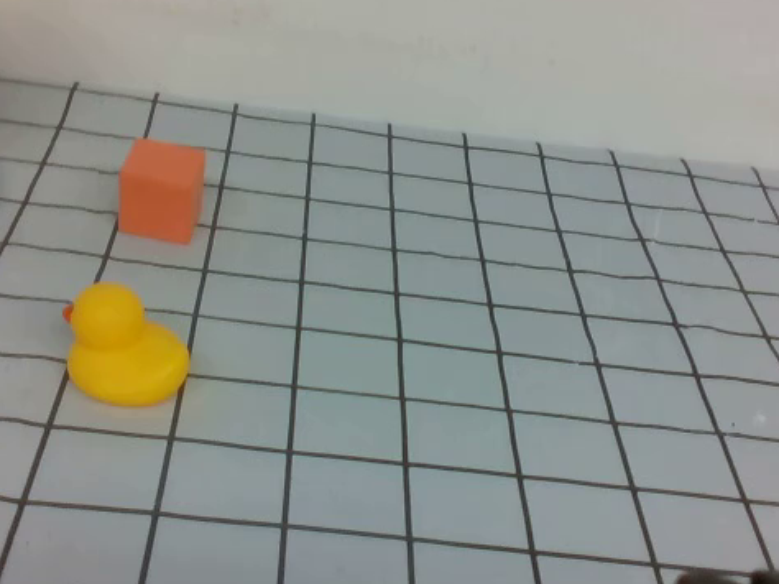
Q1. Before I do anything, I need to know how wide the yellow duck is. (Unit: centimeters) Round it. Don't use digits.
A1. Five centimetres

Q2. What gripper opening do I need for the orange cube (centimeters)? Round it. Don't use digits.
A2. Four centimetres

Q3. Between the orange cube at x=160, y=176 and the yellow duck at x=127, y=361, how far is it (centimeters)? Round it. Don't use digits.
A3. Eleven centimetres

